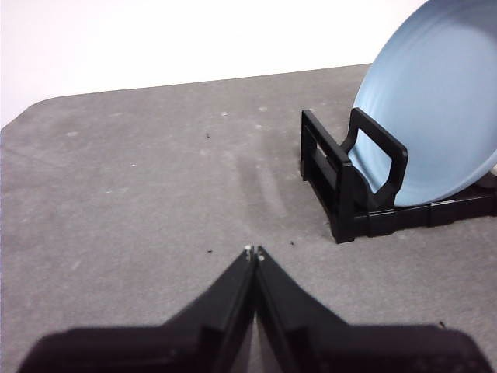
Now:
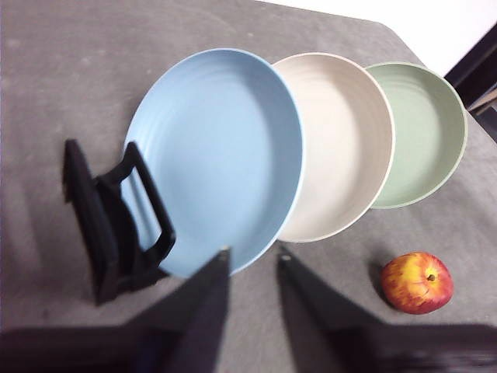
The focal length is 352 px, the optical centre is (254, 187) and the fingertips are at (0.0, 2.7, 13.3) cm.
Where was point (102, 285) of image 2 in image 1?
[338, 208]
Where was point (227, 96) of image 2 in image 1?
[441, 43]
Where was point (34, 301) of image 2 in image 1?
[283, 234]
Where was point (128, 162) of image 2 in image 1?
[353, 127]
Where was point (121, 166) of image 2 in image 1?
[347, 138]
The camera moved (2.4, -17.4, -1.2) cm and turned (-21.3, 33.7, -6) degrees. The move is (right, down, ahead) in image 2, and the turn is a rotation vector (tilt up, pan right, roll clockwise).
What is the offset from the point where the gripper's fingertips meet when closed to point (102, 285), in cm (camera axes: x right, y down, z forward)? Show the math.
In image 1: (338, 208)
Lens distortion: small
Corrected for the turn = (338, 208) rotated by (21.3, -33.7, 6) degrees = (125, 65)
Disparity in y = 65 - 285 = -220 px
Pixels from centre = 65 - 187 = -122 px
Depth = (focal length * move down - pixels from centre * move ahead) / disparity = (352 * (-17.4) - (-122) * (-1.2)) / (-220) = (-6124.8 - 146.4) / (-220) = -6271.2 / (-220) = 28.5 cm
Right of the camera = (x - centre x) * depth / focal length = (102 - 254) * 28.5 / 352 = -12.3 cm
Down from the camera = (y - centre y) * depth / focal length = (285 - 187) * 28.5 / 352 = 7.9 cm
From the fingertips = (right, down, depth) - fingertips = (-12.3, 7.9, 28.5) - (0.0, 2.7, 13.3) = (-12.3, 5.2, 15.2) cm
If I closed now, would that point be between the fingertips? no
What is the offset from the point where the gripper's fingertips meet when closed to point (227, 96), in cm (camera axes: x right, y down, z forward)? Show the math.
In image 1: (441, 43)
Lens distortion: small
Corrected for the turn = (441, 43) rotated by (21.3, -33.7, 6) degrees = (254, -97)
Disparity in y = -97 - 96 = -193 px
Pixels from centre = -97 - 187 = -284 px
Depth = (focal length * move down - pixels from centre * move ahead) / disparity = (352 * (-17.4) - (-284) * (-1.2)) / (-193) = (-6124.8 - 340.8) / (-193) = -6465.6 / (-193) = 33.5 cm
Right of the camera = (x - centre x) * depth / focal length = (227 - 254) * 33.5 / 352 = -2.6 cm
Down from the camera = (y - centre y) * depth / focal length = (96 - 187) * 33.5 / 352 = -8.7 cm
From the fingertips = (right, down, depth) - fingertips = (-2.6, -8.7, 33.5) - (0.0, 2.7, 13.3) = (-2.6, -11.4, 20.2) cm
If I closed now, would that point be between the fingertips? no
